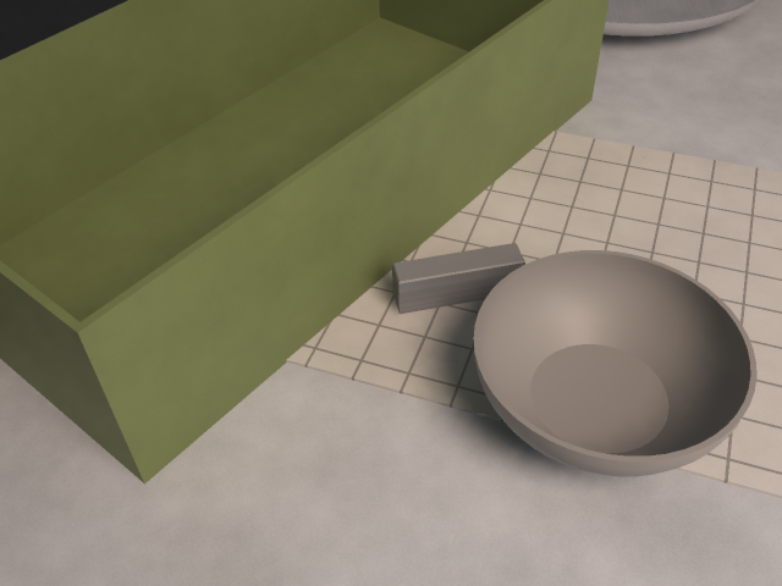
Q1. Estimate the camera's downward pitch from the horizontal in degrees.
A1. 46

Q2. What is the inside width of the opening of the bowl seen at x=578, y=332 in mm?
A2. 114

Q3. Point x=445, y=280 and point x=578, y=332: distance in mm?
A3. 71

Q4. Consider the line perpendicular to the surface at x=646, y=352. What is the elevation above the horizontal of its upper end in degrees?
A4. 56

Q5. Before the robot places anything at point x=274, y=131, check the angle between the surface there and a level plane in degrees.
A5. 0

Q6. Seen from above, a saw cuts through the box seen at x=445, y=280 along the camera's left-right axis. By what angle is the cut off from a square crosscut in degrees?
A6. 79

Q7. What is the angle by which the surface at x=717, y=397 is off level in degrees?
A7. 51

